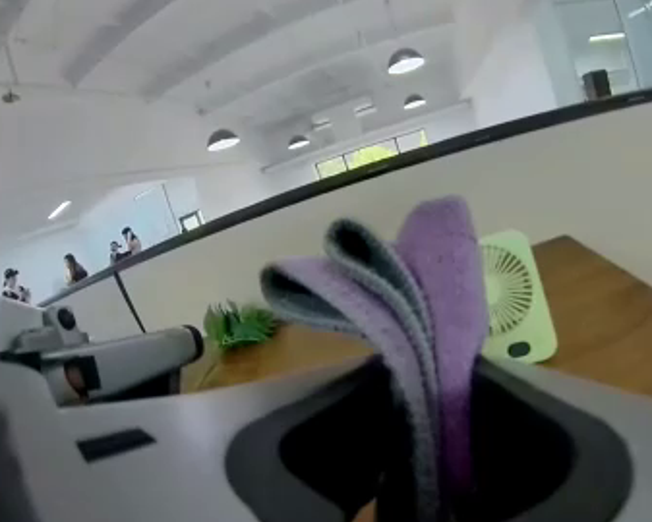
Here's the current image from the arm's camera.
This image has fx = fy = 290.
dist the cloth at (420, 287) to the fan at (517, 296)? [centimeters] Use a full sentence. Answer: Measured point to point, the cloth at (420, 287) and the fan at (517, 296) are 26.6 cm apart.
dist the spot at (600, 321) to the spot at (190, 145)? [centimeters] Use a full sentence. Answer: Measured point to point, the spot at (600, 321) and the spot at (190, 145) are 612.5 cm apart.
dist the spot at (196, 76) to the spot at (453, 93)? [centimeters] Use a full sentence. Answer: Measured point to point, the spot at (196, 76) and the spot at (453, 93) are 448.4 cm apart.
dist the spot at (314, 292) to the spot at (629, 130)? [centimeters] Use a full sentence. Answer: Measured point to point, the spot at (314, 292) and the spot at (629, 130) are 75.6 cm apart.
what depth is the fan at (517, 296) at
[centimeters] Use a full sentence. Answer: The depth of the fan at (517, 296) is 28.6 cm.
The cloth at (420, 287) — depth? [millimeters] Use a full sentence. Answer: In this image, the depth of the cloth at (420, 287) is roughly 95 mm.
